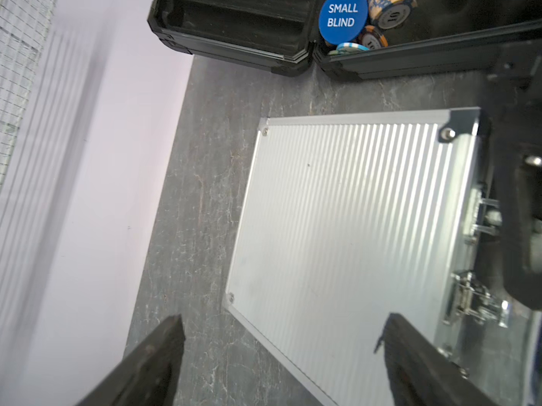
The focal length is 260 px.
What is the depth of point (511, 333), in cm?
17.9
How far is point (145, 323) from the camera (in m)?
0.538
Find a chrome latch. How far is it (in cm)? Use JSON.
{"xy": [474, 302], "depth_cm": 15.4}
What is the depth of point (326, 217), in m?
0.238
